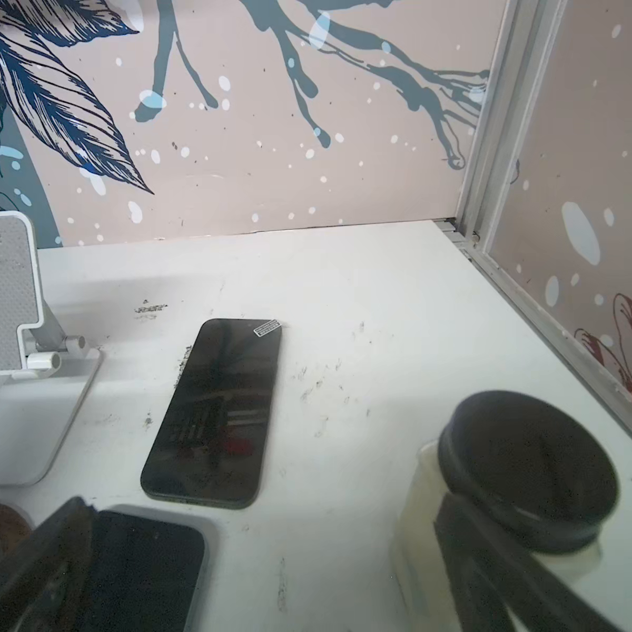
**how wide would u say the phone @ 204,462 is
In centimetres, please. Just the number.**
7.1

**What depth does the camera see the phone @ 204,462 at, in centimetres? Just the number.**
21.6

